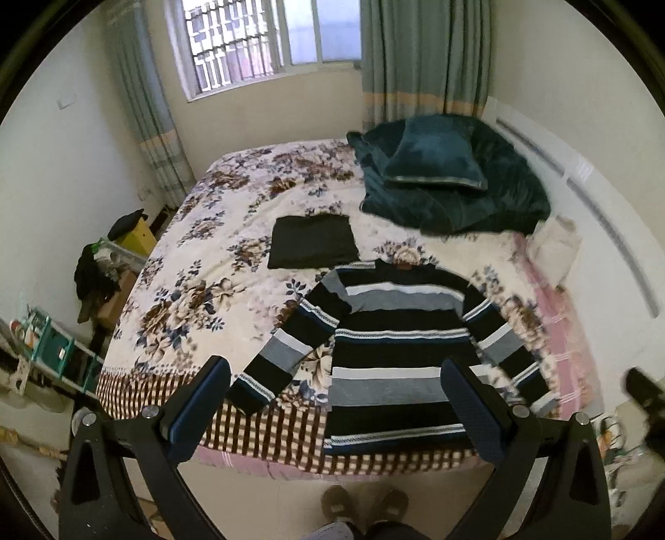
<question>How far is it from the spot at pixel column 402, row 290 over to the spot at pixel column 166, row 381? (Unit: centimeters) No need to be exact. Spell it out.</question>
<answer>Seventy-six centimetres.</answer>
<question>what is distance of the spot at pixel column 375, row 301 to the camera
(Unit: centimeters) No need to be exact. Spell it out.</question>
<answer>Seventy-three centimetres.</answer>
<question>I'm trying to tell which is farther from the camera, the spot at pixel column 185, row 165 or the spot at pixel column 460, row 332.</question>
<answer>The spot at pixel column 185, row 165.</answer>
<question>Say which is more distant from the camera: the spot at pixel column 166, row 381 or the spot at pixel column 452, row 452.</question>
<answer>The spot at pixel column 166, row 381.</answer>
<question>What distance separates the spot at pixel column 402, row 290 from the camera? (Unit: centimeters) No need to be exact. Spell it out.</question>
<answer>Seventy-five centimetres.</answer>
